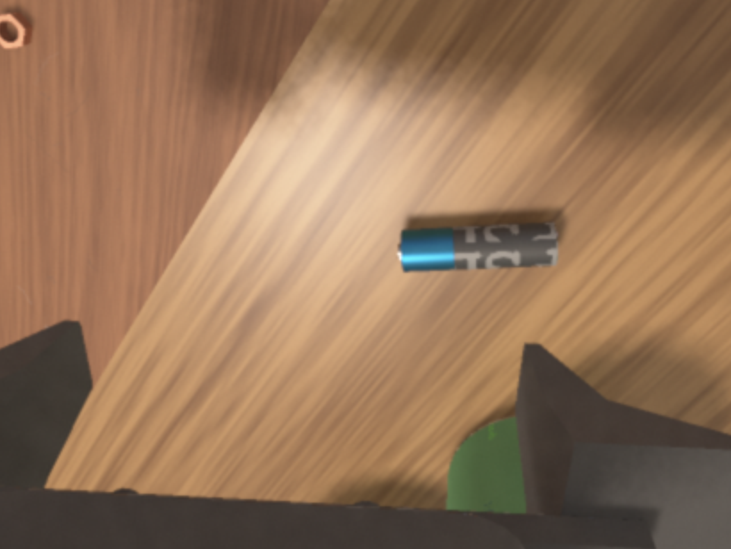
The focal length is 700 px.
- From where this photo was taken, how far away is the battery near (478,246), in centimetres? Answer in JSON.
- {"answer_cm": 22.0}
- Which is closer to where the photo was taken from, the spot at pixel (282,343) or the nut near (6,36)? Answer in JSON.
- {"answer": "nut near (6,36)"}
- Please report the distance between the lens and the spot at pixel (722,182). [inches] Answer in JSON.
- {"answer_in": 8.4}
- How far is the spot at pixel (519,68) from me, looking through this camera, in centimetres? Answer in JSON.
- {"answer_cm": 20.5}
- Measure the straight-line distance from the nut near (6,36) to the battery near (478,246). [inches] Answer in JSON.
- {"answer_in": 6.4}
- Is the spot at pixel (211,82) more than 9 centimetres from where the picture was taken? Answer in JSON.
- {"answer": true}
